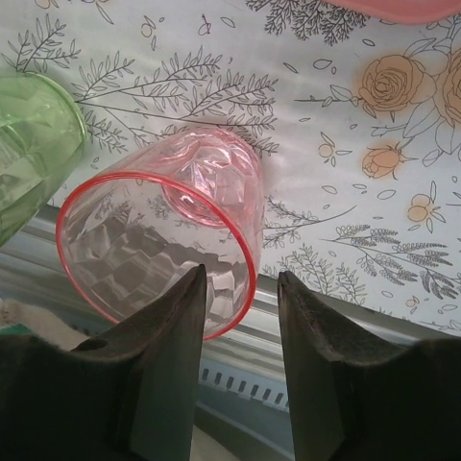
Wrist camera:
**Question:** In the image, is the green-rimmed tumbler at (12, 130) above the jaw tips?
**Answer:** yes

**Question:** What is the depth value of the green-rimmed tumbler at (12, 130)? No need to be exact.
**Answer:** around 0.17 m

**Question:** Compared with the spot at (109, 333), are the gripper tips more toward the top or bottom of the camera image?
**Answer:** top

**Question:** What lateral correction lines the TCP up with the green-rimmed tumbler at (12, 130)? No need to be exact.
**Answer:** left by 0.10 m

